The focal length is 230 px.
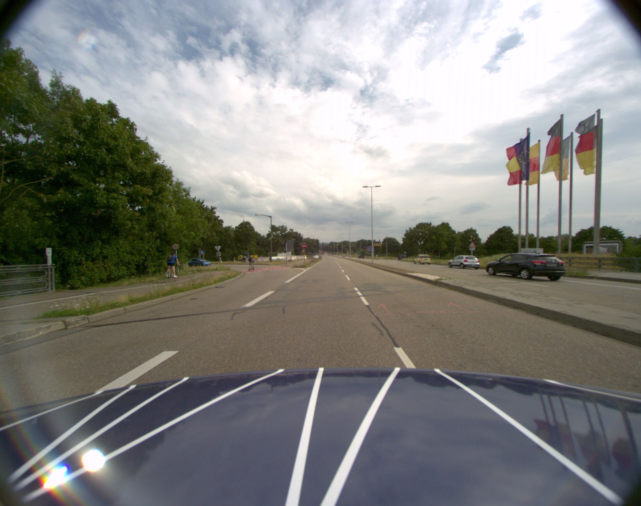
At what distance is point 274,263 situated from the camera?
118ft

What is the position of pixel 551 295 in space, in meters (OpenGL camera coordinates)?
(7.72, -1.33, -7.57)

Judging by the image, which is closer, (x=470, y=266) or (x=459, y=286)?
(x=459, y=286)

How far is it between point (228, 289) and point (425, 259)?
29.9 m

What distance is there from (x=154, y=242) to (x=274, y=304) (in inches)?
496

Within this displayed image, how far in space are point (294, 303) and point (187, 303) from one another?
13.3 ft

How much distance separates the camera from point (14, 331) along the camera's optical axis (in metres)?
4.65

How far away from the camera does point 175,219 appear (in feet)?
48.6

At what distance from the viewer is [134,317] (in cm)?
649

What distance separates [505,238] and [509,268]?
82238mm

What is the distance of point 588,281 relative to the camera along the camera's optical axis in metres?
12.0

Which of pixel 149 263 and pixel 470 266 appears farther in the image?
pixel 470 266

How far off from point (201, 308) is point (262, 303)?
76.1 inches

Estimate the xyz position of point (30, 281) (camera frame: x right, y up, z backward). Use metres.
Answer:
(-11.26, -0.98, -8.69)

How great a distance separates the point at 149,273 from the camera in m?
15.2

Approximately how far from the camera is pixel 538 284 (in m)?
10.2

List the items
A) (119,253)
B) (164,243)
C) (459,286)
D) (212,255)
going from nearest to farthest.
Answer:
1. (459,286)
2. (119,253)
3. (164,243)
4. (212,255)

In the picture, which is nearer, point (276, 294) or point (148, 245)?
point (276, 294)

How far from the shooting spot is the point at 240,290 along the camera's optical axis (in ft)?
37.1

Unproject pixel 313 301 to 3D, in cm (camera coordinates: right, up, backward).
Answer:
(-30, -163, -804)

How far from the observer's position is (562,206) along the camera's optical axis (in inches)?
1178

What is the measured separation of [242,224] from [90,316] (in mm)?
63607

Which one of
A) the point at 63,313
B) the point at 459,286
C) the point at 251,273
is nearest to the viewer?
the point at 63,313
